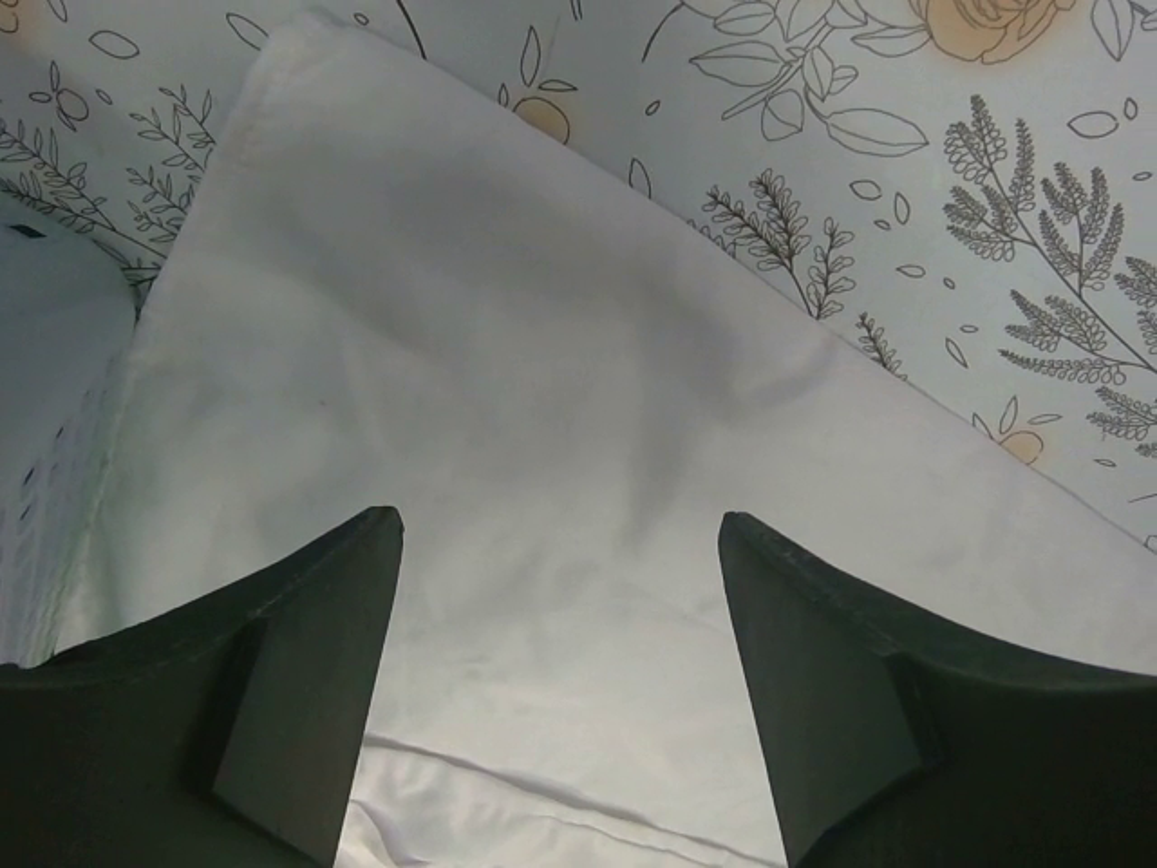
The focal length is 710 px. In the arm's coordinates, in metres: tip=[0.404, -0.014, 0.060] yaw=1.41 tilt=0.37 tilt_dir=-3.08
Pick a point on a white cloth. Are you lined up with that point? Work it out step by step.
White cloth: at (416, 311)
Going straight down, the gripper lands at: (574, 428)
Error right in the picture ≈ -0.038 m
Error up in the picture ≈ 0.030 m
Picture right, in the arm's axes = (cos(yaw), sin(yaw)) = (cos(1.41), sin(1.41)) = (0.160, 0.987)
Picture up, in the arm's axes = (-sin(yaw), cos(yaw)) = (-0.987, 0.160)
Move = error right × picture right + error up × picture up = -0.038 × (0.160, 0.987) + 0.030 × (-0.987, 0.160) = (-0.036, -0.033) m
New position = tip + move = (0.404, -0.014) + (-0.036, -0.033) = (0.368, -0.047) m
Length of the move = √((-0.036)² + (-0.033)²) = 0.049 m
Lined up (within 0.02 m)? 0.049 ≥ 0.02, so no
